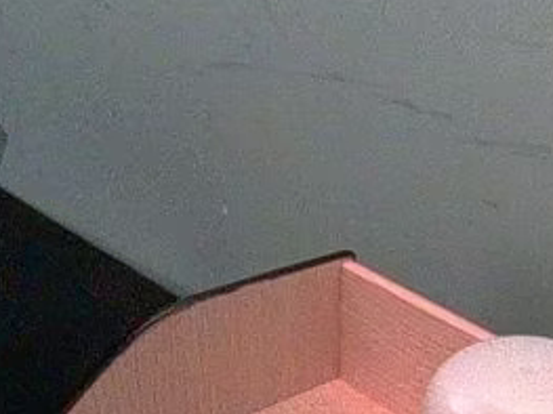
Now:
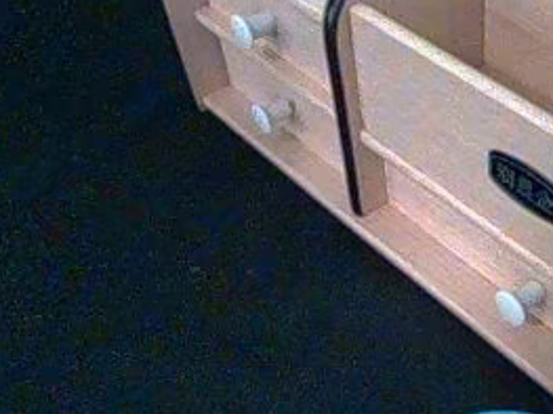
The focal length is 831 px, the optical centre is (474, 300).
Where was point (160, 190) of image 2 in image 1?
out of view
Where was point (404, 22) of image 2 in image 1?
out of view
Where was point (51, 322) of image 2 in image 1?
out of view
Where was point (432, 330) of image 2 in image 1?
out of view
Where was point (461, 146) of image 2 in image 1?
out of view
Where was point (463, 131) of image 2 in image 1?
out of view
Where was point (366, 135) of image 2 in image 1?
out of view
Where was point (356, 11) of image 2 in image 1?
out of view
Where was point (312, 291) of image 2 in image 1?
out of view
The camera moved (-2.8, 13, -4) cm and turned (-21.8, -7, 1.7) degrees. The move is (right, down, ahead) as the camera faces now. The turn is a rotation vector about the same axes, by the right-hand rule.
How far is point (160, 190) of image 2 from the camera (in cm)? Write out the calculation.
Same point in image 1: out of view, so can't triangulate
Depth by eye ≈ 32.8 cm
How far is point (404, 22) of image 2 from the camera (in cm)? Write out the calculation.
Same point in image 1: out of view, so can't triangulate
Depth by eye ≈ 26.7 cm
